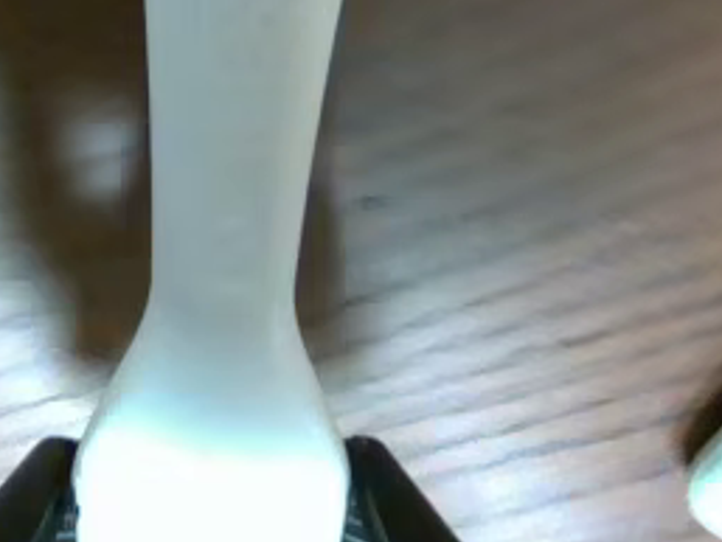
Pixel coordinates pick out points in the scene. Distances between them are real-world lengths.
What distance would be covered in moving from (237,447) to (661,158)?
50 mm

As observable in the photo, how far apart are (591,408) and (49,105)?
0.072 metres

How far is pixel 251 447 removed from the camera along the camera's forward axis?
86 mm

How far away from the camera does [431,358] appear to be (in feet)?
0.351

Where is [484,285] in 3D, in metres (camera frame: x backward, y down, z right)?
(-0.102, 0.001, 0.013)

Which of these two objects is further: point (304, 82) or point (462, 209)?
point (462, 209)

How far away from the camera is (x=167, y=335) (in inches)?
3.38

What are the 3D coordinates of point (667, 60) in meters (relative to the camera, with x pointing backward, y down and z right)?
(-0.088, -0.020, 0.028)

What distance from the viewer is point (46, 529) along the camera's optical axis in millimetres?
85

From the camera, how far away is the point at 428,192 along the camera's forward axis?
3.67 inches

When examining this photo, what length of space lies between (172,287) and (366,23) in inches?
1.18

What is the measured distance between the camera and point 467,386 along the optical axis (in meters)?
0.111

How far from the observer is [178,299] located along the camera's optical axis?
0.277ft

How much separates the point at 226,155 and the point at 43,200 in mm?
23

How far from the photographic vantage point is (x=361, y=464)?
9.2cm

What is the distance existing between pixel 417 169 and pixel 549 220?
0.61 inches

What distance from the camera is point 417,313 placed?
0.338ft

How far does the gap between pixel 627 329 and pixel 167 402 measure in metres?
0.053

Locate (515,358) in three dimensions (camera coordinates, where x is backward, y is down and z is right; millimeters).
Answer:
(-109, 10, 17)
